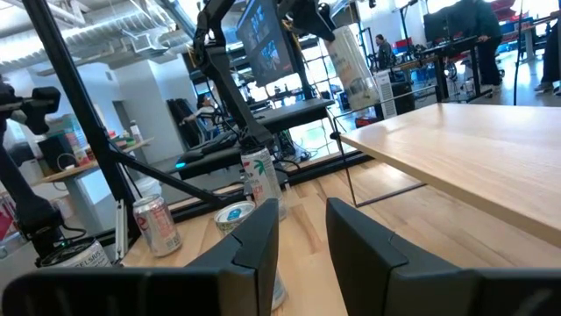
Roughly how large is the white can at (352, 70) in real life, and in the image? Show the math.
Physical size ≈ 15.1 cm
Opposite edges: (335, 30), (367, 105)
Size in the image = √((367 − 335)² + (105 − 30)²) = 82 px
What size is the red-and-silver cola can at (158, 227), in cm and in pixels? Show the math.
Physical size ≈ 12.6 cm
Opposite edges: (144, 198), (171, 252)
Size in the image = √((171 − 144)² + (252 − 198)²) = 60 px
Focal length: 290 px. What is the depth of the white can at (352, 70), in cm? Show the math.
Depth = focal length × physical size / size in the image = 290 × 15.1 / 82 = 53.4 cm
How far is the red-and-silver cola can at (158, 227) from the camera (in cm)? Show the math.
Depth = focal length × physical size / size in the image = 290 × 12.6 / 60 = 60.9 cm
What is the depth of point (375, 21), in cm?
461.4
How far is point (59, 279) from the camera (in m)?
0.036
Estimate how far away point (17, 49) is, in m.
3.562
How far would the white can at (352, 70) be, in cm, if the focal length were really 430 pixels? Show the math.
Depth = focal length × physical size / size in the image = 430 × 15.1 / 82 = 79.2 cm
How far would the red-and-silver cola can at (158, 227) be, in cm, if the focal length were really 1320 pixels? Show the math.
Depth = focal length × physical size / size in the image = 1320 × 12.6 / 60 = 277.2 cm
